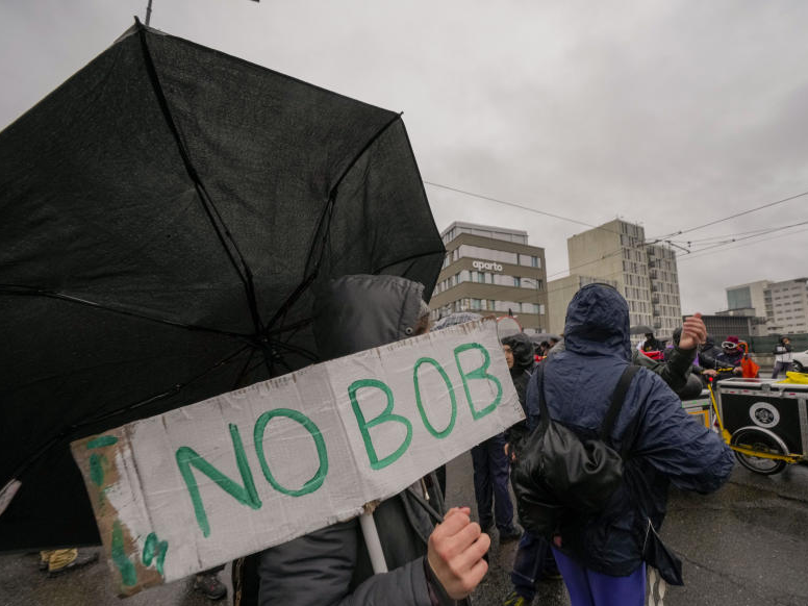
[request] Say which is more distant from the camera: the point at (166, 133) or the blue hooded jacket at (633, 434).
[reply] The blue hooded jacket at (633, 434)
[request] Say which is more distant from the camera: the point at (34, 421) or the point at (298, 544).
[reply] The point at (34, 421)
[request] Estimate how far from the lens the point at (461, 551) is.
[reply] 81.3 cm
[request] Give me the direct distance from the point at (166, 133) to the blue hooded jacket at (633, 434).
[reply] 135.5 cm
